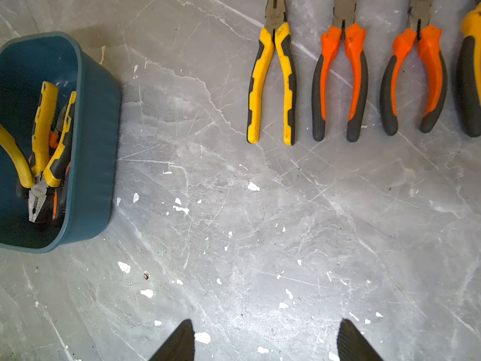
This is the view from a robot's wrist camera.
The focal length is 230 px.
pointing at the orange-handled pliers @ (421, 31): required horizontal and vertical move
Measure in millimeters. Answer in JSON. Positive means left and down. Answer: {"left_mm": -148, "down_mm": -127}
Where is the yellow-handled pliers @ (275, 31) relative to my fingertips, in my own frame? Measure in millimeters. Answer in JSON. Count left and down and forward as positive. Answer: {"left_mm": -13, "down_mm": -134, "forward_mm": 240}
How far should the end effector advance along its axis to be level with the orange-handled pliers @ (421, 31)? Measure in millimeters. Answer in JSON. Answer: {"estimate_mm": 197}
